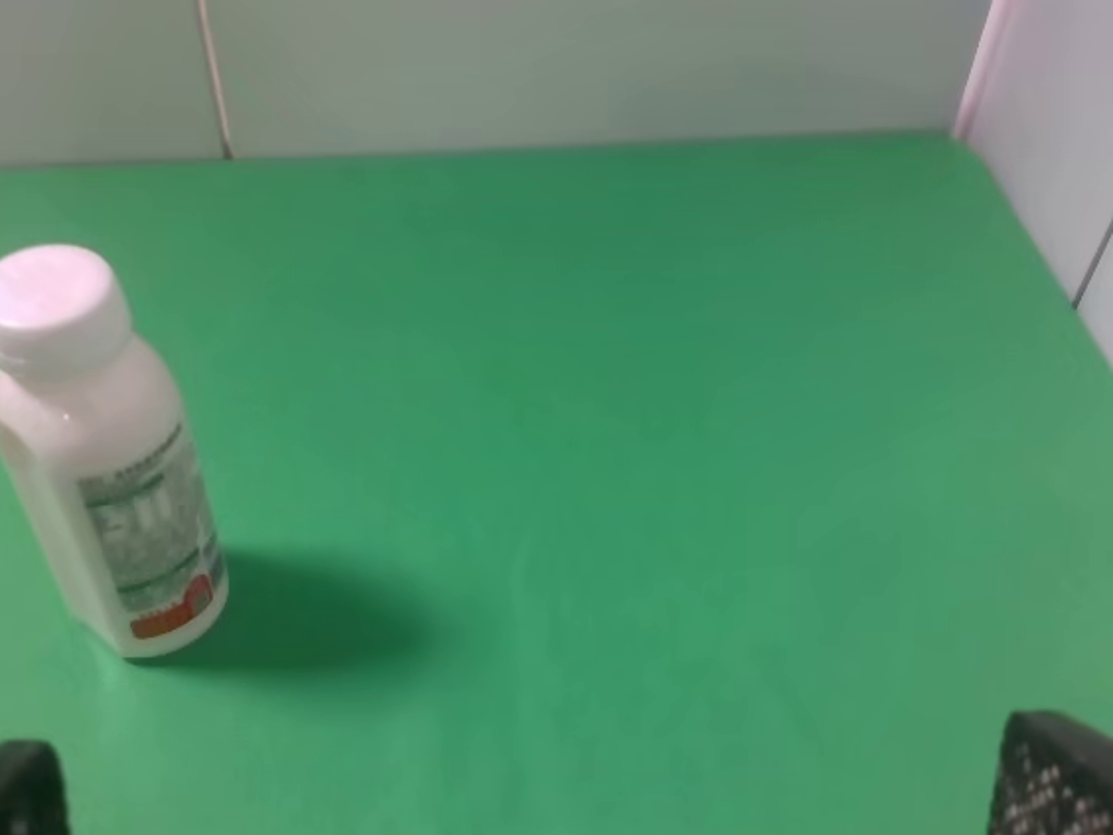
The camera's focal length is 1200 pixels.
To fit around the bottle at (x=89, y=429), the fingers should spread 5.6 cm.
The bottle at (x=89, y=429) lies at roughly 35.2 cm from the camera.
